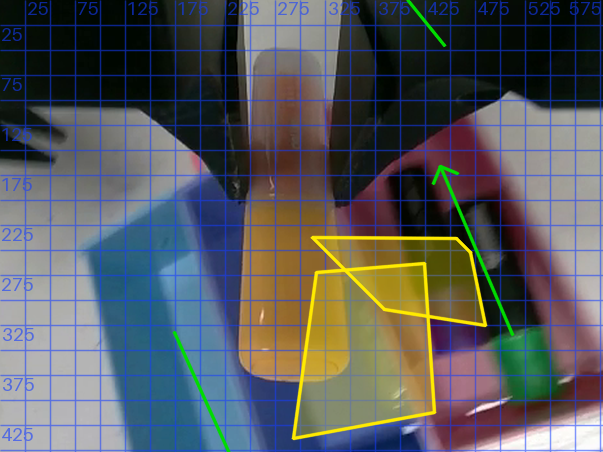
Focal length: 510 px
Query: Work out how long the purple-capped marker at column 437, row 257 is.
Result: about 4.0 inches
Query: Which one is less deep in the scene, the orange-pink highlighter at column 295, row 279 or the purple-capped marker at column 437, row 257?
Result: the orange-pink highlighter
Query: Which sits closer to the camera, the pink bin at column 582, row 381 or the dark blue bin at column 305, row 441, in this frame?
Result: the pink bin
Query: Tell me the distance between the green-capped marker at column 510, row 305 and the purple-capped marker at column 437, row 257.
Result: about 1.7 inches
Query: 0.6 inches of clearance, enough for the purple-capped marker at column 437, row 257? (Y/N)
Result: N
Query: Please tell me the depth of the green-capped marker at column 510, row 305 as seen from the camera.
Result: about 9.7 inches
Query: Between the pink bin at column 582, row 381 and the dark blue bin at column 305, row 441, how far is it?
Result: about 5.5 inches
